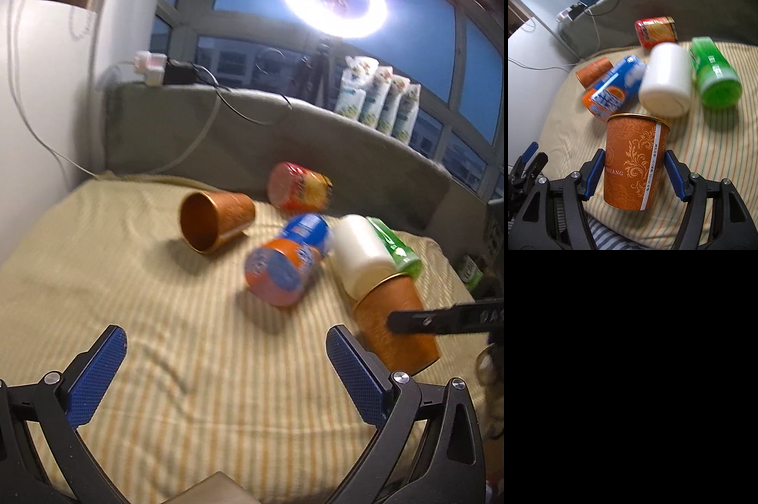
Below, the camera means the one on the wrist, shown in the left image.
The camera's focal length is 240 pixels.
Who's closer to the camera, the white cylinder at 358,252 or the striped cloth at 115,310?
the striped cloth
How much distance lies between the striped cloth at 115,310 and the blue-orange can at 287,259, point to point?
6.4 in
How far does the camera sit from the red can at 299,186?
14.8 in
How far does the camera sit from pixel 98,398?
2.5 in
I need to know if the grey padded backrest at 270,139 is closer than 40 in to the camera. (yes/no)
yes
Does the camera see pixel 61,343 at a greater distance than pixel 162,176? (yes/no)
no
what's the gap in depth from pixel 138,422 to pixel 224,198
6.0 in
